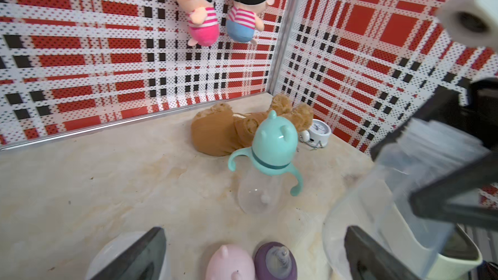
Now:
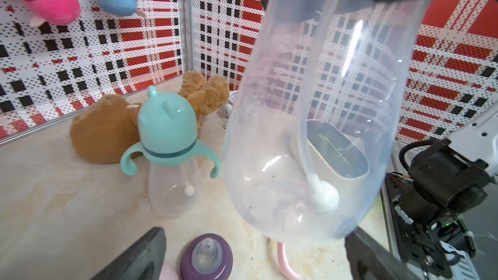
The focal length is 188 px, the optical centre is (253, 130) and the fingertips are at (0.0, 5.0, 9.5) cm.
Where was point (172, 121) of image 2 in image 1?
[283, 141]
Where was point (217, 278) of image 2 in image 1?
out of view
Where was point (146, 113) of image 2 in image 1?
[267, 130]
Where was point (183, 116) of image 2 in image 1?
[292, 140]
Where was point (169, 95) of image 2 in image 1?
[284, 120]
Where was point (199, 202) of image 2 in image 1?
[271, 212]
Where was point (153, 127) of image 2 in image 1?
[268, 142]
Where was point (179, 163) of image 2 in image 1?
[273, 174]
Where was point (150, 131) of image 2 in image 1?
[265, 144]
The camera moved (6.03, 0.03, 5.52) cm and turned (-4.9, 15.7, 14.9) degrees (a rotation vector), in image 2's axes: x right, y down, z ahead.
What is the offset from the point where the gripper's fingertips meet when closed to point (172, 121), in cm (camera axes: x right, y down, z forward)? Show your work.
Match in image 1: (283, 141)
Lens distortion: small
With the camera's turn undone = (283, 141) rotated by (4.9, -15.7, -14.9) degrees = (231, 124)
Shift in x = 231 - 172 = 59 px
Pixels from centre = 231 - 253 = -22 px
Depth = (focal length * move right - pixels from centre * move ahead) / shift = (188 * 6.03 - (-22) * 5.52) / 59 = (1133.64 - (-121.44)) / 59 = 1255.08 / 59 = 21.3 cm
Right of the camera = (x - centre x) * depth / focal length = (172 - 253) * 21.3 / 188 = -9.2 cm
Down from the camera = (y - centre y) * depth / focal length = (121 - 130) * 21.3 / 188 = -1.0 cm
From the fingertips = (right, down, depth) - fingertips = (-9.2, -1.0, 21.3) - (0.0, 5.0, 9.5) = (-9.2, -6.0, 11.8) cm
Between the fingers? no
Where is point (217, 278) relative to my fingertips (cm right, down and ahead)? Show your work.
Match in image 1: out of view, so can't triangulate
Depth ~ 22.4 cm
Right of the camera ~ -4.4 cm
Down from the camera ~ 16.6 cm
From the fingertips = (right, down, depth) - fingertips = (-4.4, 16.6, 22.4) - (0.0, 5.0, 9.5) = (-4.4, 11.6, 12.9) cm
Between the fingers? no
